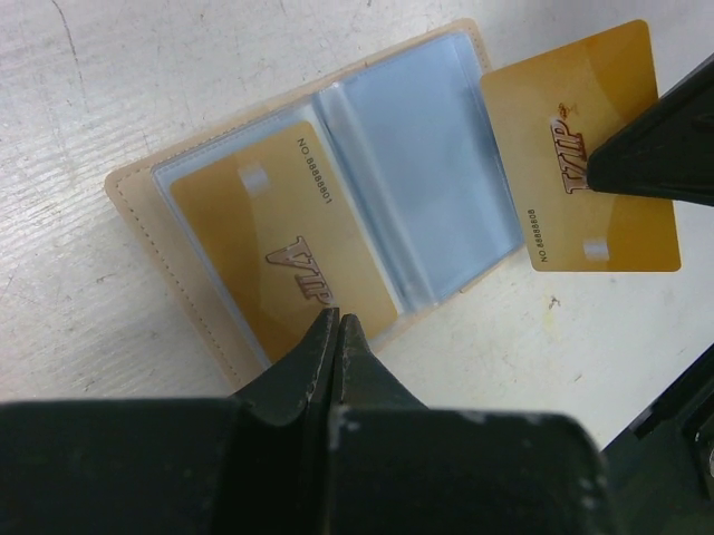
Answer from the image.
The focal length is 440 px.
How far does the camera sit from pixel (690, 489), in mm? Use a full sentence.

Pixel (690, 489) lies at roughly 306mm from the camera.

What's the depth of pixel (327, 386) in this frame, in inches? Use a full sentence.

From the viewpoint of this photo, pixel (327, 386) is 3.4in away.

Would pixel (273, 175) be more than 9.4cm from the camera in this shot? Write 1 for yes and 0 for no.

1

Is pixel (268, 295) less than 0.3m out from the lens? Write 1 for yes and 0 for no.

1

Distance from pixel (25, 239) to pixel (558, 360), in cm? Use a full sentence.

In the real scene, pixel (558, 360) and pixel (25, 239) are separated by 23.9cm, point to point.

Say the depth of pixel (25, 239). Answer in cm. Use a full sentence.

The camera sees pixel (25, 239) at a depth of 13.0cm.

